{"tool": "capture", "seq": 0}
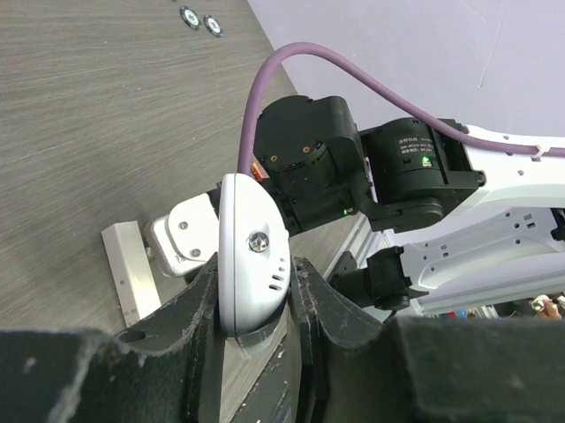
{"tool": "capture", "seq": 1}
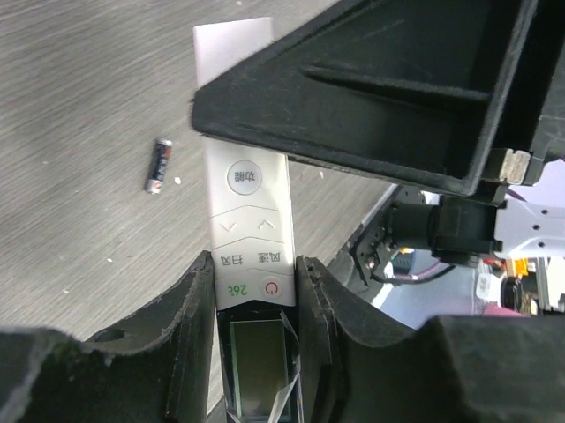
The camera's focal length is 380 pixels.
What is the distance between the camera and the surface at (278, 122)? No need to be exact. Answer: 111 mm
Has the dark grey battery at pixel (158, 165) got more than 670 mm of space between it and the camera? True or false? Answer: false
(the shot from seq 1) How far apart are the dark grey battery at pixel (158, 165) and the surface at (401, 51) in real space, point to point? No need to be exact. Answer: 220 mm
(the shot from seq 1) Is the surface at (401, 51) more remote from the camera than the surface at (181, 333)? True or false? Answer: true
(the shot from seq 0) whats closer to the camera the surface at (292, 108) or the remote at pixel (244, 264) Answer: the remote at pixel (244, 264)
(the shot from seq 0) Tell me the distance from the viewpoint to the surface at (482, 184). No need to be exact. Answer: 291 mm
